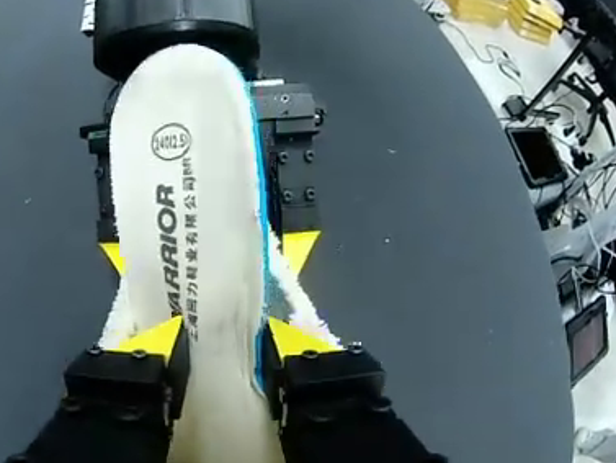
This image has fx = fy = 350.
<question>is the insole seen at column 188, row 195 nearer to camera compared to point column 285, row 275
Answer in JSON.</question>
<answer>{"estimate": true}</answer>
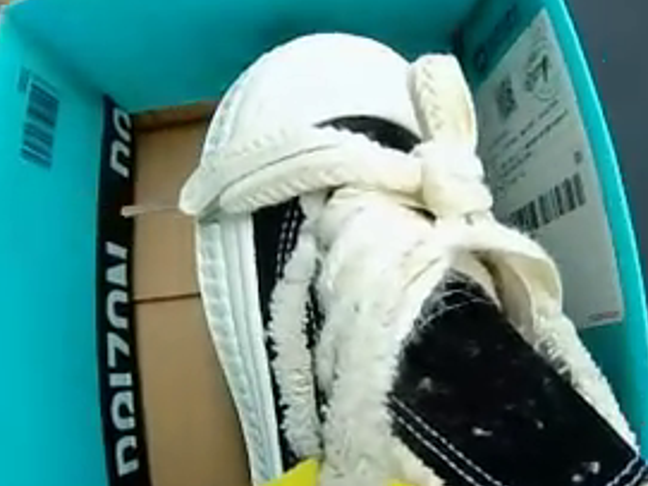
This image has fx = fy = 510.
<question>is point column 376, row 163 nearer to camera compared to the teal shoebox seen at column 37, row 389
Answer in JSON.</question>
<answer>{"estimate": true}</answer>
